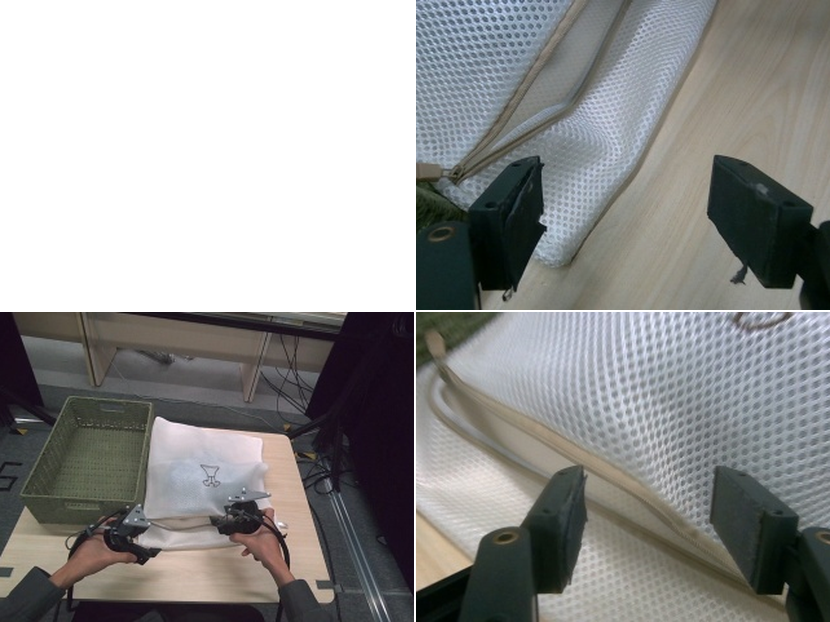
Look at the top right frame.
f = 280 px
1. what is distance between the point at column 818, row 212 and the point at column 424, row 212
(A) 0.969 metres (B) 0.097 metres (C) 0.208 metres (D) 0.449 metres
(C) 0.208 metres
2. Is the point at column 818, row 212 more in the foreground than the point at column 424, row 212?
(A) Yes (B) No
(B) No
3. which one is more distant the point at column 685, row 88 or the point at column 566, row 148
(A) the point at column 685, row 88 (B) the point at column 566, row 148
(A) the point at column 685, row 88
4. Out of the point at column 637, row 62 and the point at column 518, row 49, which one is the farther away?
(A) the point at column 518, row 49 (B) the point at column 637, row 62
(B) the point at column 637, row 62
5. camera to the point at column 477, row 75 distance pls
(A) 0.493 metres (B) 0.078 metres (C) 0.266 metres (D) 0.144 metres
(D) 0.144 metres
